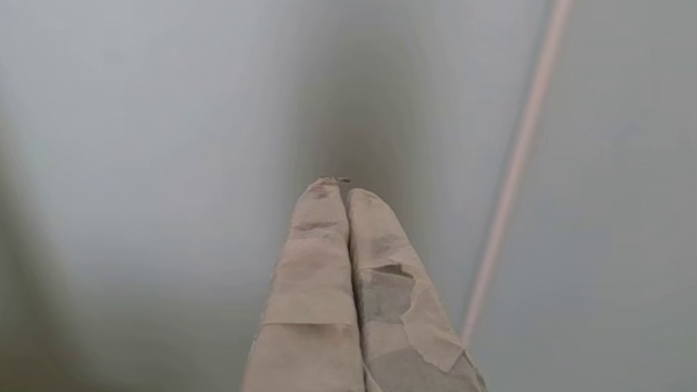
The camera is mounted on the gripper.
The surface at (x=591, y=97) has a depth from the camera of 47.7 centimetres.
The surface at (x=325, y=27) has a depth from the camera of 44.7 centimetres.
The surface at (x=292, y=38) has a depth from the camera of 45.1 centimetres.
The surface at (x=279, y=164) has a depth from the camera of 51.3 centimetres.
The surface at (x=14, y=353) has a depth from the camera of 66.0 centimetres.
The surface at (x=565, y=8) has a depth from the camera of 44.7 centimetres.
